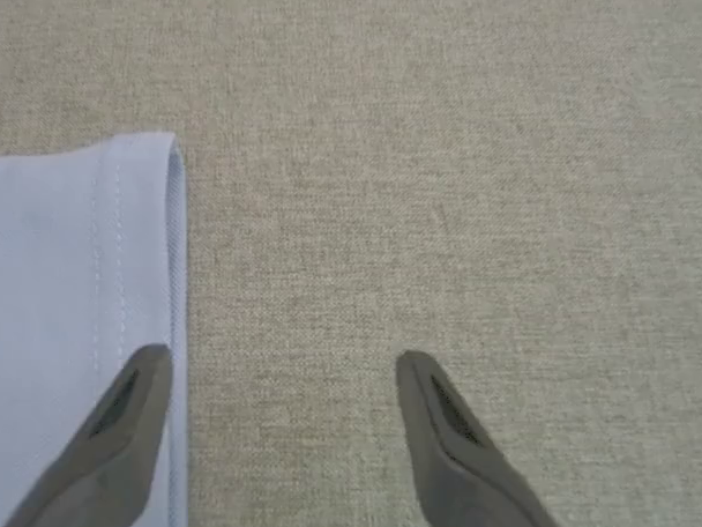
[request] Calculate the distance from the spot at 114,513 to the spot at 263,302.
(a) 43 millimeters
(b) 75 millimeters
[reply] (b)
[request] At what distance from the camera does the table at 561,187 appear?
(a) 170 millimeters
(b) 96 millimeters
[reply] (a)
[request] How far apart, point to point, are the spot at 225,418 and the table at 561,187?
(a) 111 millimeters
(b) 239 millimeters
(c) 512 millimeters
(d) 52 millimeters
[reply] (a)
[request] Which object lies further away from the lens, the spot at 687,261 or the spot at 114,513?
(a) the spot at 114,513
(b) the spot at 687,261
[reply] (b)
